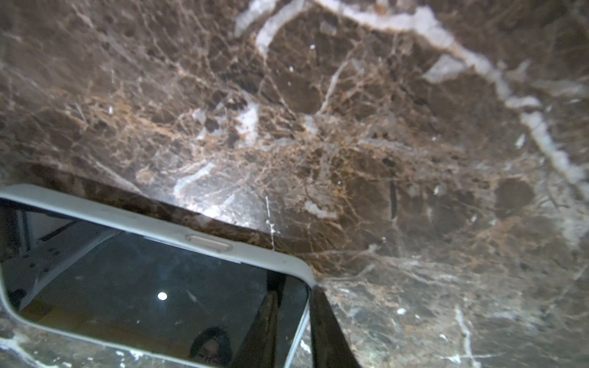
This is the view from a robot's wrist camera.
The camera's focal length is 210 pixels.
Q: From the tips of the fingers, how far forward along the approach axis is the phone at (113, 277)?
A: 9 millimetres
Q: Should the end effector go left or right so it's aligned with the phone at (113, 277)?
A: left
